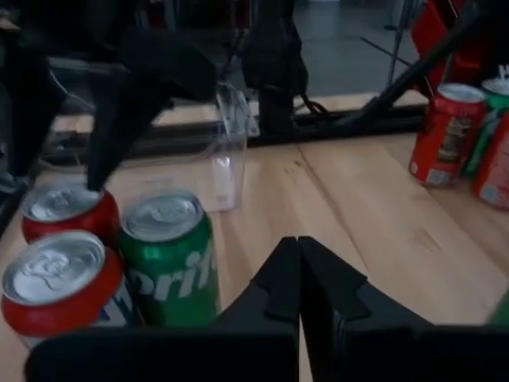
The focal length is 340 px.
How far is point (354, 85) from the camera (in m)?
3.172
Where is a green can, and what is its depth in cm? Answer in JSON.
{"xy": [165, 235], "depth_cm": 21.5}
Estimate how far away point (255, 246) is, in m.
0.377
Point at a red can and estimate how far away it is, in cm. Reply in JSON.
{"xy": [445, 138], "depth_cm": 42.0}
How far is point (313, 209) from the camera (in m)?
0.428
